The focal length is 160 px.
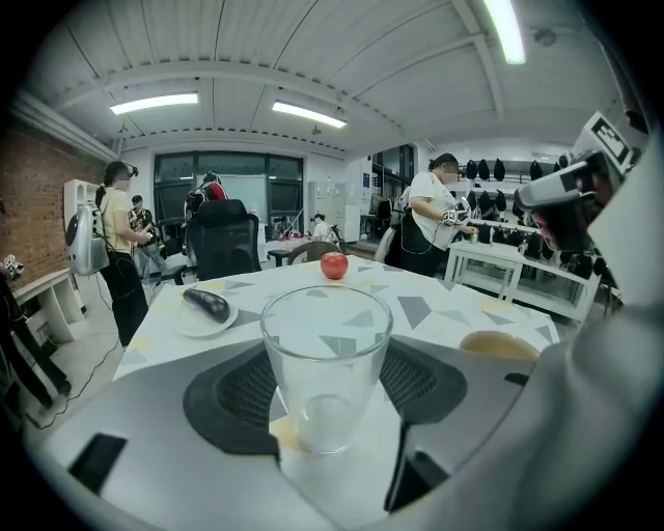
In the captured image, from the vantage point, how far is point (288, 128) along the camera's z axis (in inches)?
106.13

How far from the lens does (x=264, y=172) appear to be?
339.0 centimetres

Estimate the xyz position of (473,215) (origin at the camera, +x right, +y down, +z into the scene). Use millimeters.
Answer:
(1936, -638, 1640)

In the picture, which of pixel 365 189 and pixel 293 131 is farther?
pixel 365 189

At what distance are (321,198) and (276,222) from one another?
128.9 centimetres

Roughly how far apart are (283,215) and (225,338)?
13.479ft

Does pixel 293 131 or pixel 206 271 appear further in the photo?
pixel 293 131

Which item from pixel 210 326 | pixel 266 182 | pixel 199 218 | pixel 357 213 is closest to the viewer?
pixel 210 326

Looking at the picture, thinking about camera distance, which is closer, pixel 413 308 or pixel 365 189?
pixel 413 308

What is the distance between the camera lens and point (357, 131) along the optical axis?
9.507ft

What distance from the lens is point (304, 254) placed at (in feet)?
5.59

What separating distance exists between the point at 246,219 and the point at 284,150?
3.39 metres

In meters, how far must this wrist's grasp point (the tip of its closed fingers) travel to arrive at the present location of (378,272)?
0.42

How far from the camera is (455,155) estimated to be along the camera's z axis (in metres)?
4.51

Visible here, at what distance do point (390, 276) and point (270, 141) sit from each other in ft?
13.34

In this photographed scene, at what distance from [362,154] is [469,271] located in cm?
377.5

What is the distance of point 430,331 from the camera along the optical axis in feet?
0.72

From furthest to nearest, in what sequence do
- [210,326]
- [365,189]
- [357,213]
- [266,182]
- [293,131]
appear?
1. [365,189]
2. [357,213]
3. [266,182]
4. [293,131]
5. [210,326]

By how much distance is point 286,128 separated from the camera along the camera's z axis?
2680 millimetres

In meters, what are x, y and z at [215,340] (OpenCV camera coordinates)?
(-0.175, 0.120, 0.191)

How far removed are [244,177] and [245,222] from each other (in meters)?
3.07

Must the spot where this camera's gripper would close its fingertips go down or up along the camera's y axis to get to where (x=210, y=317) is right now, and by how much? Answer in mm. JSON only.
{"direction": "down", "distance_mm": 47}

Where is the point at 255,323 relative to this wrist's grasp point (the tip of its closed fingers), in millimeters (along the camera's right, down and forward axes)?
(-138, 52, 136)

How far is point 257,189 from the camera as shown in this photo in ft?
11.13

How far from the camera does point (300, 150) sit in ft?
11.29

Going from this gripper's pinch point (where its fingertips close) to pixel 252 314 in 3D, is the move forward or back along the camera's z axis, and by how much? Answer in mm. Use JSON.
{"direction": "forward", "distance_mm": 158}

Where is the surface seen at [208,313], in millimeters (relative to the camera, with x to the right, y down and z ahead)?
(-214, 90, 225)
